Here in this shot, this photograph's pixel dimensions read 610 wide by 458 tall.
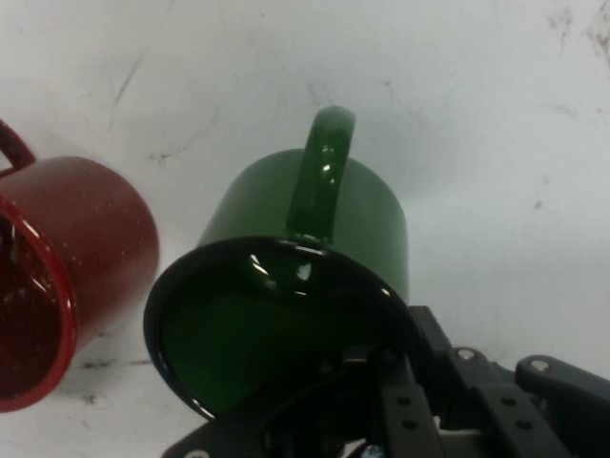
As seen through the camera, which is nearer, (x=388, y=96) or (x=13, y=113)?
(x=388, y=96)

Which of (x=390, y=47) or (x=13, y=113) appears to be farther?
(x=13, y=113)

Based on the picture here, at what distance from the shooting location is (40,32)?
0.945 ft

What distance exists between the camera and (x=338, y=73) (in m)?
0.265

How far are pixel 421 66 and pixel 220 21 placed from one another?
0.095 m

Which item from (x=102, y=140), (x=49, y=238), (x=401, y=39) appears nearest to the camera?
(x=49, y=238)

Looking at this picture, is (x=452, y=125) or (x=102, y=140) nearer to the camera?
(x=452, y=125)

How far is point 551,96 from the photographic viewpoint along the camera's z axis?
251mm

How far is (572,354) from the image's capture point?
0.925 feet

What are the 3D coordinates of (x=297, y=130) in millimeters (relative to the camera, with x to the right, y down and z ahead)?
(-4, -47, 276)

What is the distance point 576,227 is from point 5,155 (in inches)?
11.17

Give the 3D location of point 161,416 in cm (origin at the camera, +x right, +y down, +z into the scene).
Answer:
(-8.5, 11.0, 34.1)

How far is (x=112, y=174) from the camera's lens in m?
0.299

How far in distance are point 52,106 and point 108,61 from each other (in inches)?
1.57

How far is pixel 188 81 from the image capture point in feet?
0.919

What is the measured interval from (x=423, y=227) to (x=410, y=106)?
0.058m

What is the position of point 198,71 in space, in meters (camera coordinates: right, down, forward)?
(-0.051, -0.076, 0.278)

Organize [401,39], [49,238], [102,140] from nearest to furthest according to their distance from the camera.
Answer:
[49,238] < [401,39] < [102,140]

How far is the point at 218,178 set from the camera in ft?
0.956

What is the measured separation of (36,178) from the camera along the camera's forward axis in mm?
258

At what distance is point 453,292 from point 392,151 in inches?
3.00

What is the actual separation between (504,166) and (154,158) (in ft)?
0.559

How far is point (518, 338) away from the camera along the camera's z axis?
285 mm
